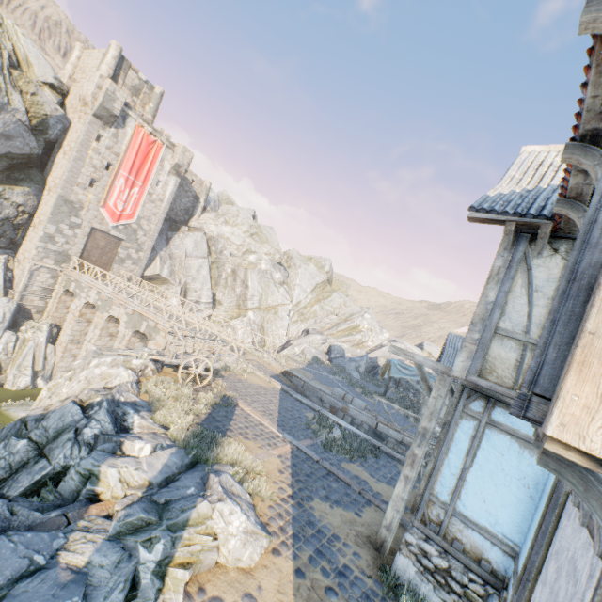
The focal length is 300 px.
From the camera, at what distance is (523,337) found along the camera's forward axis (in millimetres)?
5098

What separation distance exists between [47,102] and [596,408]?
106 feet

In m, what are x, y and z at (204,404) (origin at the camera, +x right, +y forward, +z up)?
(-3.18, 9.92, -3.43)

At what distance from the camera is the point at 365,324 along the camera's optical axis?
37.1 meters

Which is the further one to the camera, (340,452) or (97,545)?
(340,452)

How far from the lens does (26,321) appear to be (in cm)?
2319

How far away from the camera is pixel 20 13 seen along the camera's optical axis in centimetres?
6150

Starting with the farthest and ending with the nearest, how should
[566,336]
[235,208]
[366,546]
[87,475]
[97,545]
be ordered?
[235,208] > [366,546] > [87,475] > [97,545] > [566,336]

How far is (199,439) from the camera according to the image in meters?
6.98

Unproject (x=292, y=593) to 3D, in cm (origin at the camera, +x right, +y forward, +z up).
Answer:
(-14, 463, -449)

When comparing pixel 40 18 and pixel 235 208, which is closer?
pixel 235 208

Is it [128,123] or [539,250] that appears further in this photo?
[128,123]

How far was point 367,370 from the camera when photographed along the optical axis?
33438mm

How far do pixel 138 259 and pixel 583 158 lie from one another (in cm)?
3285

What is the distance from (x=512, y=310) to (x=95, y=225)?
29850 millimetres

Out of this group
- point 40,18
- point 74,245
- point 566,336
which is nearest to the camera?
point 566,336

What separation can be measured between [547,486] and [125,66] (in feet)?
129

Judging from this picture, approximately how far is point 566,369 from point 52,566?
5.46m

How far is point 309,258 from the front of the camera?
44844 millimetres

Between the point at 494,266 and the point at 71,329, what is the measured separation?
2760cm

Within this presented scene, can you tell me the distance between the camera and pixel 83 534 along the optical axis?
13.3ft

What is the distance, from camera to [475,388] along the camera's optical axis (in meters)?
5.43

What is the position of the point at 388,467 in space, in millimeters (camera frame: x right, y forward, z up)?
(3083, 10664, -5915)
